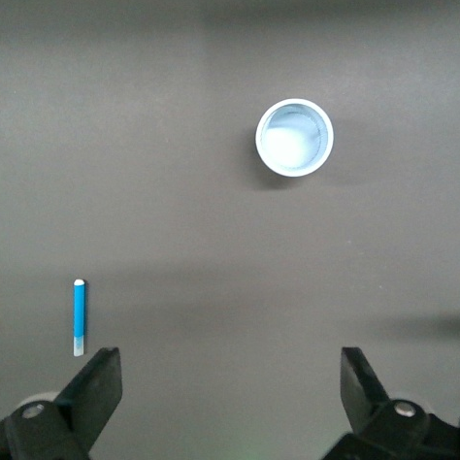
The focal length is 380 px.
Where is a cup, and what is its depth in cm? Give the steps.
Position in the image: (294, 130)
Opposite edges: (255, 137), (333, 137)
Apparent span = 333 - 255 = 78 px
Actual span ≈ 10.0 cm
Depth = focal length × actual span / apparent span = 380 × 10.0 / 78 = 48.7 cm
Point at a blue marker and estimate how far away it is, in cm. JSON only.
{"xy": [78, 285], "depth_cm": 60.6}
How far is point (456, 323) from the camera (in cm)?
58.2
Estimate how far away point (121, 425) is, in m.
0.665
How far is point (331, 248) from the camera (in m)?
0.572
